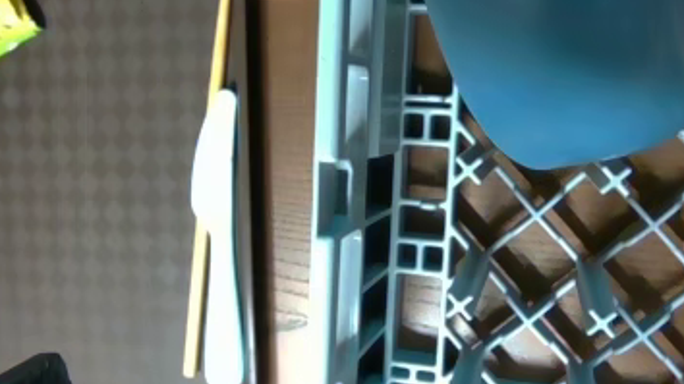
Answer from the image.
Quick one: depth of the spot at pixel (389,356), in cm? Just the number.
33.4

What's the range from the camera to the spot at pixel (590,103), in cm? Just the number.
14.4

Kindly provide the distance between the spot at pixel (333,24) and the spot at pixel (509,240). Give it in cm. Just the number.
14.5

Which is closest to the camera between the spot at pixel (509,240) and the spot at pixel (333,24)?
spot at pixel (333,24)

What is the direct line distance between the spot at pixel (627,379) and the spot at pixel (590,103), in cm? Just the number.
22.0

